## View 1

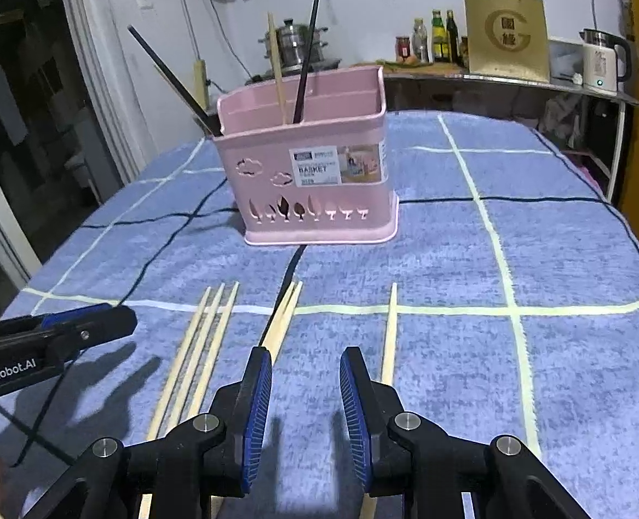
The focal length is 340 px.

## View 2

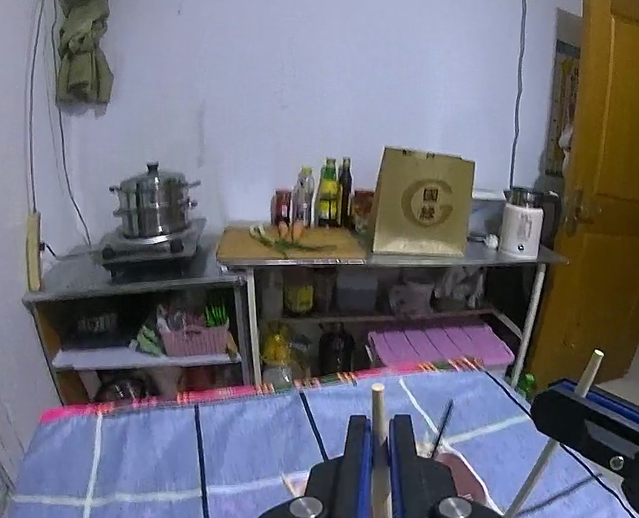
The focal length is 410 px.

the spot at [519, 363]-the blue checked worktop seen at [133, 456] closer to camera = the blue checked worktop seen at [133, 456]
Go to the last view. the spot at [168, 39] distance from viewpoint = 1.344 meters
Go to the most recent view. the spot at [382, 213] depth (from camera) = 1.228 meters
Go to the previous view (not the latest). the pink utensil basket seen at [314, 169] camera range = 0.265 meters
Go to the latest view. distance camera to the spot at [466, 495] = 0.289 meters
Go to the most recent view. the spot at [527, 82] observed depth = 1.548 meters
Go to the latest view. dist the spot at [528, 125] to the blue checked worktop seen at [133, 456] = 1.861 meters
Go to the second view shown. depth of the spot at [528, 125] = 1.613 meters
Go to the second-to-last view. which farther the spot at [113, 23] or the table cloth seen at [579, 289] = the spot at [113, 23]
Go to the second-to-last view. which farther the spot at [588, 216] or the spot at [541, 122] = the spot at [541, 122]
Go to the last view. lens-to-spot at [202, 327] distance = 1.212 meters
